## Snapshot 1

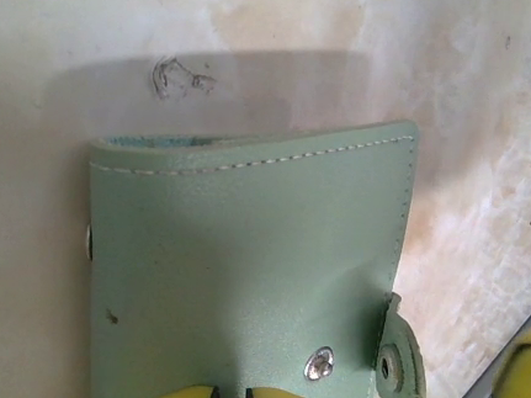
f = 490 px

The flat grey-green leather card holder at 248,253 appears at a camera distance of 0.083 m.
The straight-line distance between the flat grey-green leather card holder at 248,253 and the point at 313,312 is 0.027 m.
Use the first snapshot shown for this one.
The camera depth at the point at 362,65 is 0.122 m.
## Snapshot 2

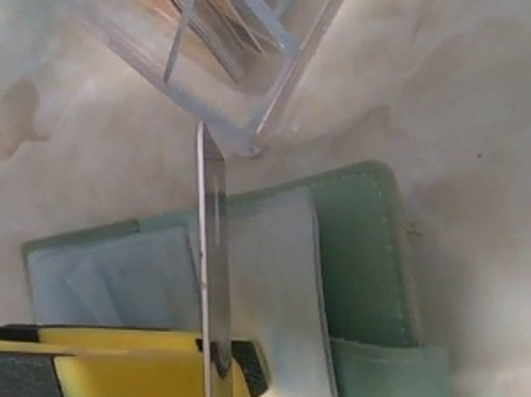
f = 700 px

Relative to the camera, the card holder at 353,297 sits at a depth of 0.172 m.
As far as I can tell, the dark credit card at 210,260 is 0.095 m from the camera.
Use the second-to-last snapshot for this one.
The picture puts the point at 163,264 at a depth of 0.072 m.
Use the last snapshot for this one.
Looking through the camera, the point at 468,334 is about 0.165 m away.
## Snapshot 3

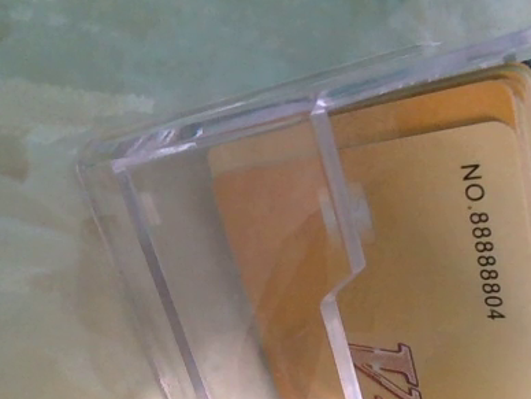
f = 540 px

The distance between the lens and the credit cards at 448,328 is 0.088 m.
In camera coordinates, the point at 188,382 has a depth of 0.107 m.
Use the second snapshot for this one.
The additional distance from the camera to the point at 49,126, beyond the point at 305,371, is 0.078 m.
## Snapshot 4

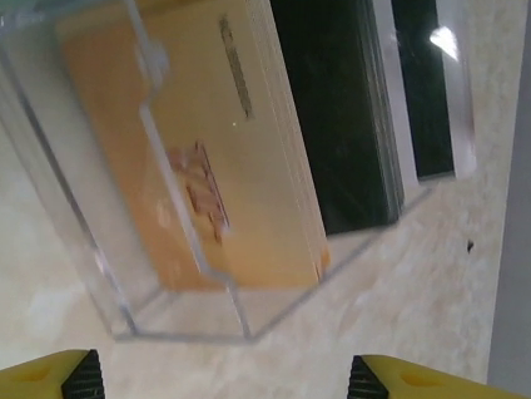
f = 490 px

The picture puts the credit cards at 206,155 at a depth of 0.134 m.
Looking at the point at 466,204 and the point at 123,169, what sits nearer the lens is the point at 123,169.
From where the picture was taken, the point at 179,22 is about 0.117 m away.
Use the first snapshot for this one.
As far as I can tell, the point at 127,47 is 0.074 m from the camera.
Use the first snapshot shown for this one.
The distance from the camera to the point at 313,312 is 0.101 m.
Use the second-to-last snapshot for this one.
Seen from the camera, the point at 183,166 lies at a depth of 0.107 m.
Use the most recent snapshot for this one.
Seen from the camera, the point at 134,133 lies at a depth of 0.137 m.
